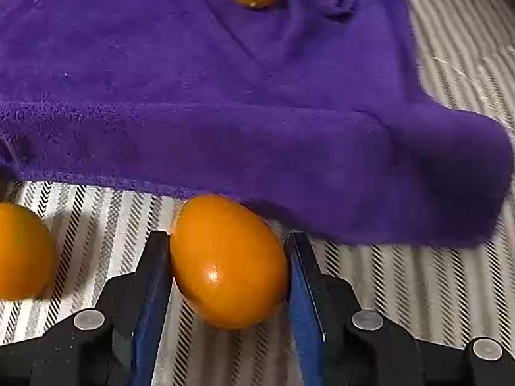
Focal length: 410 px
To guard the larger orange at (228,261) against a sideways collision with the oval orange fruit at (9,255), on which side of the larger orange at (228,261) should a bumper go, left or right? Left.
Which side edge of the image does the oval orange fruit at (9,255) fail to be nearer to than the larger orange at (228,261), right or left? Right.
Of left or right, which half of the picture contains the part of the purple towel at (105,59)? Left.
